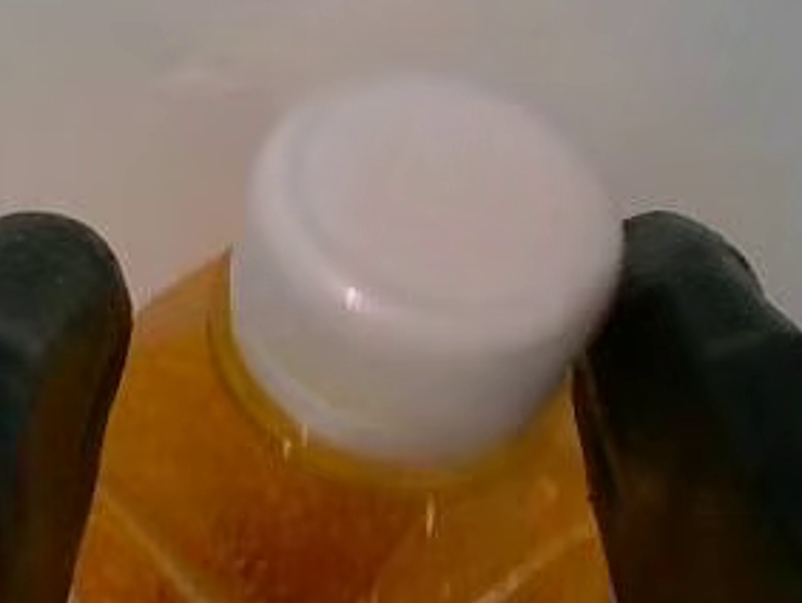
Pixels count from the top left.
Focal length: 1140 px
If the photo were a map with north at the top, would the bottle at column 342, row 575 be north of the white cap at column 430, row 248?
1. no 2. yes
1
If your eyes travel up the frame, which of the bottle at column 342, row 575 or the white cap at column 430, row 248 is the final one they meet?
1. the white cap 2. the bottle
1
